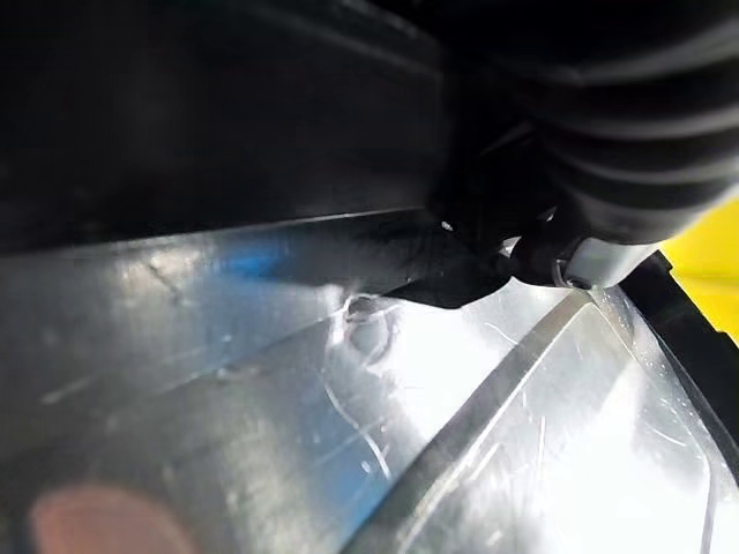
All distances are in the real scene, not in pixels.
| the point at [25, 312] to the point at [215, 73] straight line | 0.068 metres |
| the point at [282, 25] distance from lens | 0.085 metres |
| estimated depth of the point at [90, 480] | 0.080 metres |
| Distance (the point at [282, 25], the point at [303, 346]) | 0.088 metres |
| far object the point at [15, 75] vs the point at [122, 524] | the point at [122, 524] |
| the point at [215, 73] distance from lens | 0.083 metres |
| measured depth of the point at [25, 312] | 0.079 metres |
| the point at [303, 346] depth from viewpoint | 0.121 metres |
